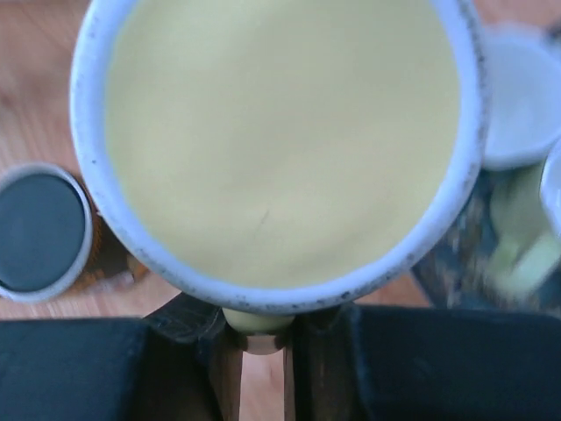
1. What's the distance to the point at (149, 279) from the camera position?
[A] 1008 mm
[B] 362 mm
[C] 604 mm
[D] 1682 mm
B
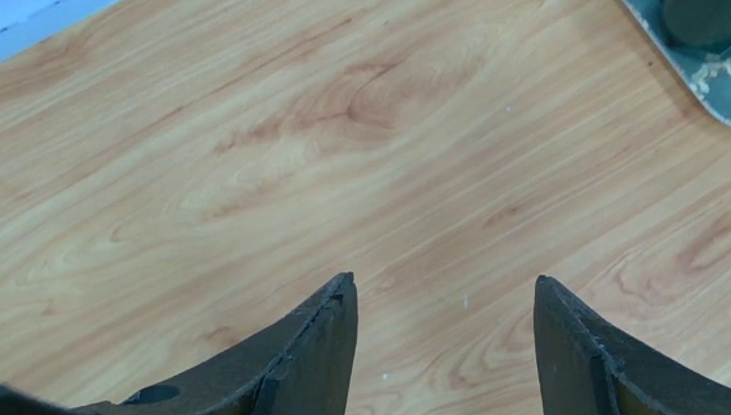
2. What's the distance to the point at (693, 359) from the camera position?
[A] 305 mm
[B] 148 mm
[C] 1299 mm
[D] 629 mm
A
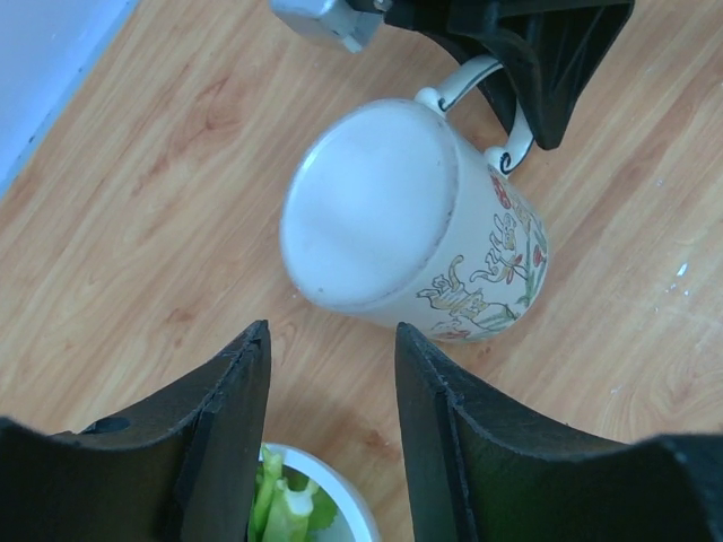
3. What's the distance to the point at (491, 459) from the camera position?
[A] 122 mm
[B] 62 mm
B
